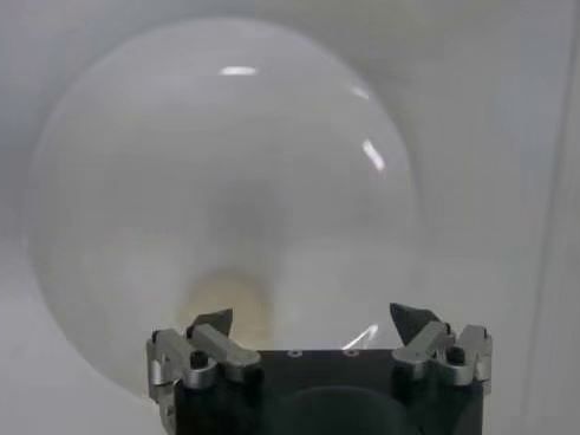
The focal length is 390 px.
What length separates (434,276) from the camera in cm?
40.1

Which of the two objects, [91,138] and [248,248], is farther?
[248,248]

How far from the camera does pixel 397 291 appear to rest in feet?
1.237

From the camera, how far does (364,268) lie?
36.9 cm

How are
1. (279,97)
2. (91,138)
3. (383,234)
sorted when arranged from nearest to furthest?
1. (91,138)
2. (279,97)
3. (383,234)

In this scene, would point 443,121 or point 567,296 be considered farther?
point 567,296

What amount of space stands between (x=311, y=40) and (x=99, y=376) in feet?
1.097

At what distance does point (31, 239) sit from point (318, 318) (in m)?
0.243

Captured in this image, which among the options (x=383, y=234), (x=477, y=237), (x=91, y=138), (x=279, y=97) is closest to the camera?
(x=91, y=138)

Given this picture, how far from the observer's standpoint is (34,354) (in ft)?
0.974

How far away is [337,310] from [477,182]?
0.668ft

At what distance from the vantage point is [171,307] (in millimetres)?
322

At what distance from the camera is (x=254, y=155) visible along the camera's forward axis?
13.17 inches

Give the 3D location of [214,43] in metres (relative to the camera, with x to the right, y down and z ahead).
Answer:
(-0.058, -0.135, 0.303)

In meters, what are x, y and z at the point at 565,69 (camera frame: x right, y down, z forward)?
(0.310, -0.167, 0.432)

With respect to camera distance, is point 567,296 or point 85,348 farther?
point 567,296

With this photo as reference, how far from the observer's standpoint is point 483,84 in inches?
15.86

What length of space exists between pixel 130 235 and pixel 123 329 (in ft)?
0.248

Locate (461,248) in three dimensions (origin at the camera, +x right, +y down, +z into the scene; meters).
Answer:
(0.182, 0.033, 0.410)

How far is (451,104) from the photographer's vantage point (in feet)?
1.292

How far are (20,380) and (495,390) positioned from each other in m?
0.472

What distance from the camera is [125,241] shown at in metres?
0.310

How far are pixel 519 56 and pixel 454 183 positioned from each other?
0.519ft
